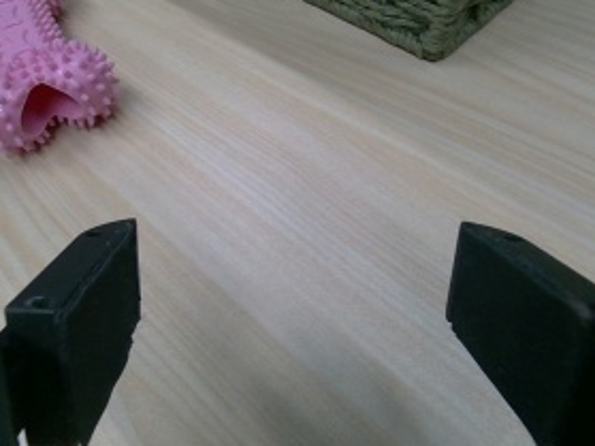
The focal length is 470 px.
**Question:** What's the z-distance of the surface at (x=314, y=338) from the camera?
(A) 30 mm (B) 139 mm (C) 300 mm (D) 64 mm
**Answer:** B

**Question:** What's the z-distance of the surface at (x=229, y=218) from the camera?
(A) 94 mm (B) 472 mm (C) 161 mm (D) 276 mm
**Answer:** C

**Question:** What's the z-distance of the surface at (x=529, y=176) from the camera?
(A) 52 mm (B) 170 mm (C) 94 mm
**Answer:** B

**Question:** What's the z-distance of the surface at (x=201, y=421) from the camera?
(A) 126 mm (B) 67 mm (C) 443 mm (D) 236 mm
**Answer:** A

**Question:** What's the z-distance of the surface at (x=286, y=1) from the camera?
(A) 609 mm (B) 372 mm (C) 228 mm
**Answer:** C

